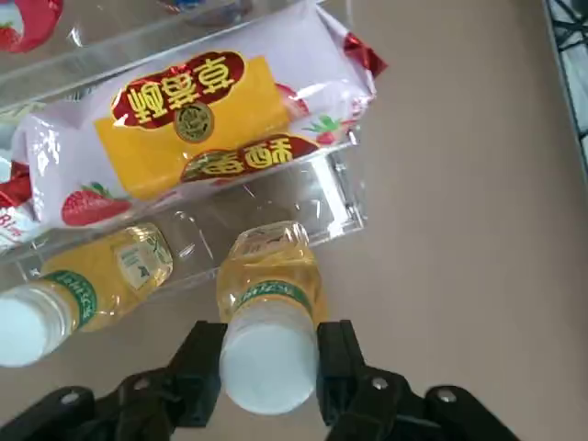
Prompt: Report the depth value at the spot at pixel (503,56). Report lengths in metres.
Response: Around 0.326 metres

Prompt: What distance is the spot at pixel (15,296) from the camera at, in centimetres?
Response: Around 18.5 centimetres

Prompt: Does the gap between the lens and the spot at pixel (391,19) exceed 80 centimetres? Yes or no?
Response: No

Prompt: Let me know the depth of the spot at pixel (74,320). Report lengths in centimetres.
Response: Around 20.9 centimetres

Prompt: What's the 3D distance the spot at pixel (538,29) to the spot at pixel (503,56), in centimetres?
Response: Around 3.9 centimetres

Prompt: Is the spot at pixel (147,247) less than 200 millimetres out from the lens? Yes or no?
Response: No

